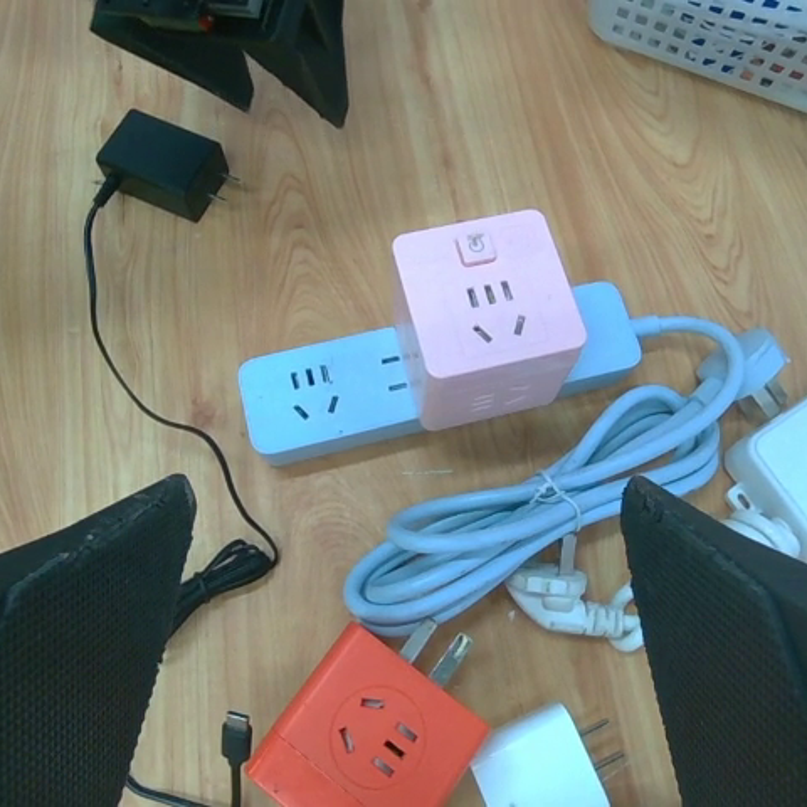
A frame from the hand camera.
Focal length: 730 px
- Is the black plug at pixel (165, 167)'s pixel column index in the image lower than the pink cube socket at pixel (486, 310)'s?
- yes
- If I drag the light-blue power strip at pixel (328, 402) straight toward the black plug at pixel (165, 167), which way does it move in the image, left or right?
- left
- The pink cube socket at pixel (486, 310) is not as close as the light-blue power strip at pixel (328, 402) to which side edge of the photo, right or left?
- left
